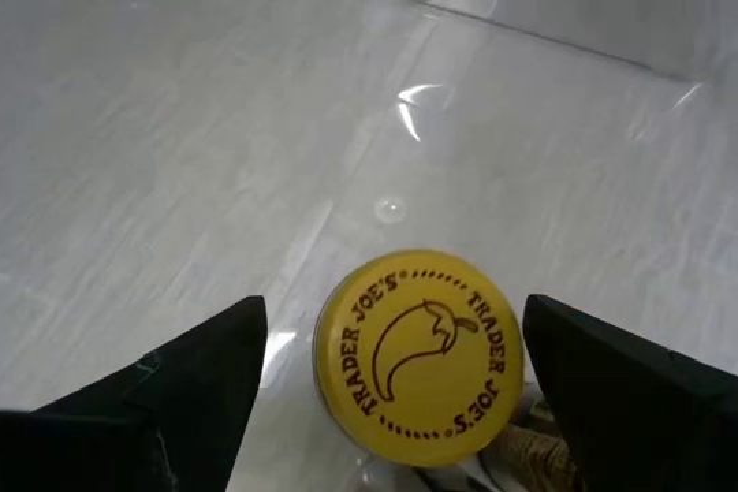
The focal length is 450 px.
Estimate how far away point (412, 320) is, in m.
0.103
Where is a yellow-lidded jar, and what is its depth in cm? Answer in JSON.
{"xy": [422, 358], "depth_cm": 10.0}
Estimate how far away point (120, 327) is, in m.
0.205
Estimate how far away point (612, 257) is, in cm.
22.8
